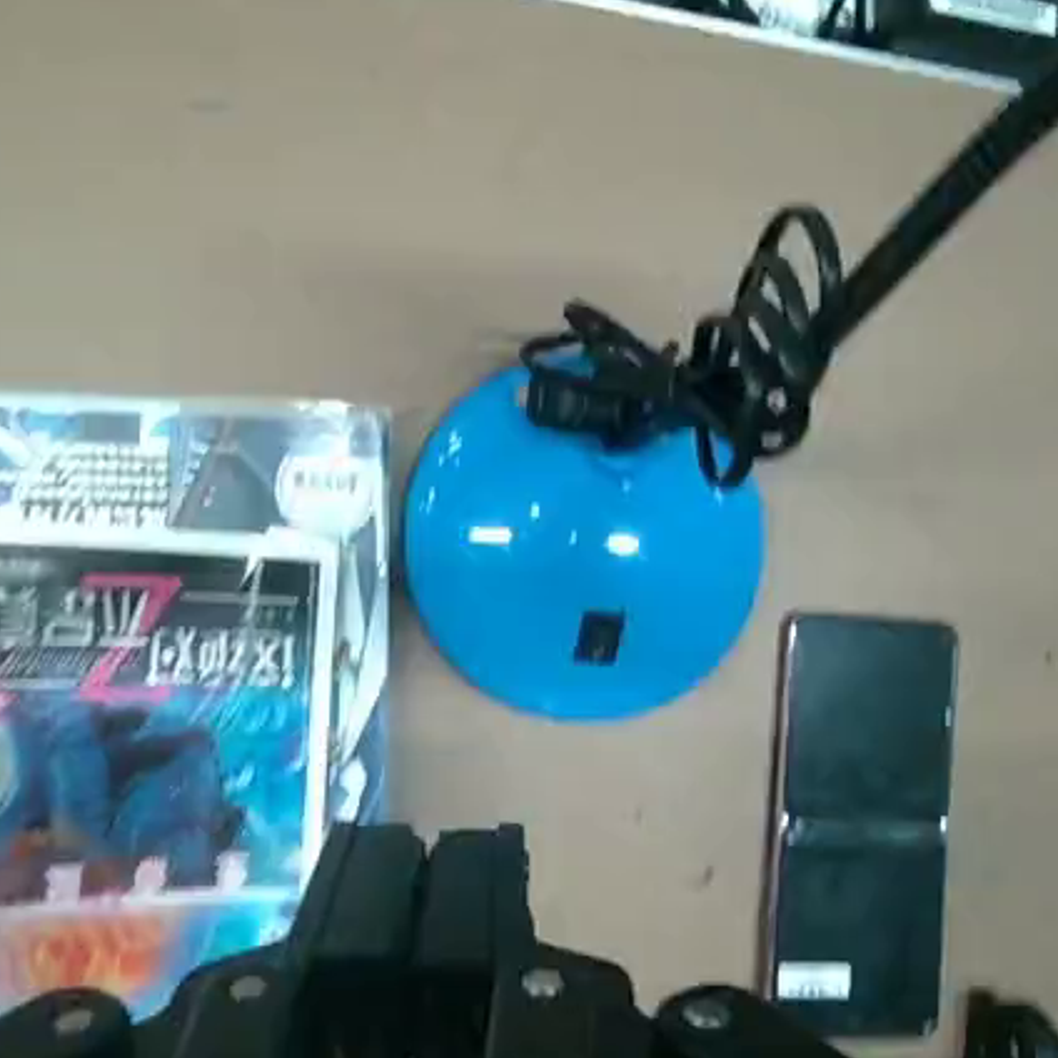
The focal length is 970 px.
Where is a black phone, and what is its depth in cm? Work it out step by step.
Position in the image: (854, 902)
Edges: (847, 1037), (868, 616)
Apparent size = sqrt((868 - 847)^2 + (1037 - 616)^2) = 422 px
Actual size: about 16.7 cm
Depth = focal length * actual size / apparent size = 970 * 16.7 / 422 = 38.4 cm
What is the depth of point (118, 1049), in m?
0.09
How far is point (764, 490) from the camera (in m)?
0.38
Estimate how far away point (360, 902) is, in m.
0.12
